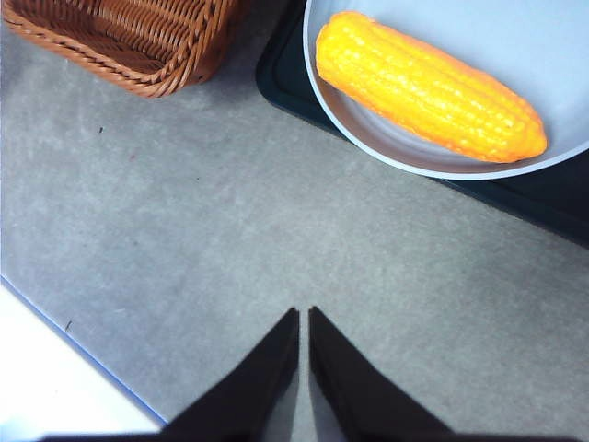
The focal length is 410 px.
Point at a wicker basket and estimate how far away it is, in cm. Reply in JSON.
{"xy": [139, 41], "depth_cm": 32.8}
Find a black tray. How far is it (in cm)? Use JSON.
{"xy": [286, 75], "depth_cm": 28.7}
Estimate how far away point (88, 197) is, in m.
0.333
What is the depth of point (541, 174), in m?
0.227
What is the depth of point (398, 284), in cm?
24.6
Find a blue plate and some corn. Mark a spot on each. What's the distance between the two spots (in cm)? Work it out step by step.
Blue plate: at (552, 38), depth ≈ 23.4 cm
Corn: at (428, 84), depth ≈ 21.3 cm
Gap in the image plane ≈ 8.3 cm
Depth gap = 23.4 - 21.3 = 2.1 cm
Straight-line distance = √(gap in the image plane² + depth gap²) = √(8.3² + 2.1²) = 8.6 cm
